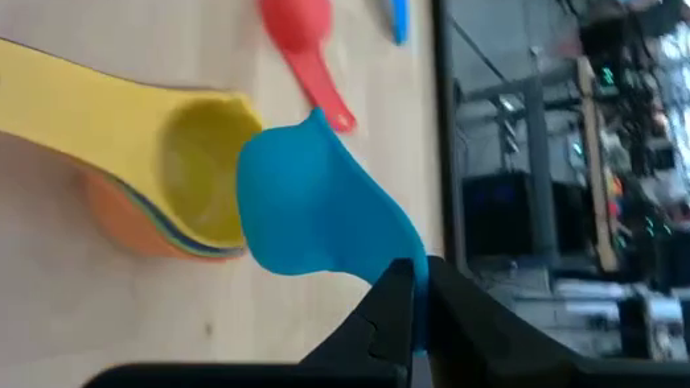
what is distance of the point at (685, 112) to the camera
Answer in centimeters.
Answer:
~324.3 centimeters
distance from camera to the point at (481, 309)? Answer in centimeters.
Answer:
~7.3 centimeters
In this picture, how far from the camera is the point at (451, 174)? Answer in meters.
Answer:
~0.541 meters
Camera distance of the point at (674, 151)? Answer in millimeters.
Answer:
~3223 millimeters
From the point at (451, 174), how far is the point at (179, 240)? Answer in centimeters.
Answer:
~41.2 centimeters
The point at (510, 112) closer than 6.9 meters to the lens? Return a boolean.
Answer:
true
